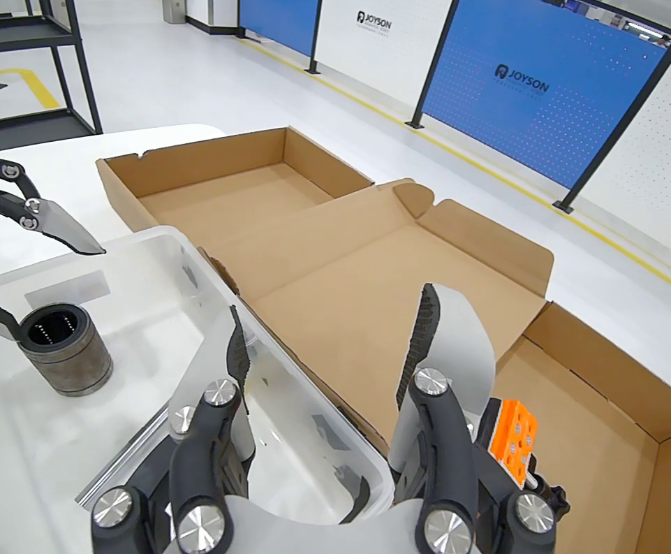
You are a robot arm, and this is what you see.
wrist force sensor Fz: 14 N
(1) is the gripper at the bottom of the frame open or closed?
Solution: Open, fingers apart
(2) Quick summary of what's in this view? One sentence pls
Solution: A robot gripper is over a white table with a translucent plastic bin holding a metal cylinder and open cardboard boxes, one with an orange object in it, in a bright indoor space with Joyson-branded partitions.
(3) The spot at (544, 17) and the spot at (106, 532): which one is nearer to the camera?
Solution: For the spot at (544, 17) versus the spot at (106, 532), closer to the camera is the spot at (106, 532).
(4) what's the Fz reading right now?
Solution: 14 N
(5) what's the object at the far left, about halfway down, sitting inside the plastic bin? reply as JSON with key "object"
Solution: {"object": "hollow grey metal cylinder"}
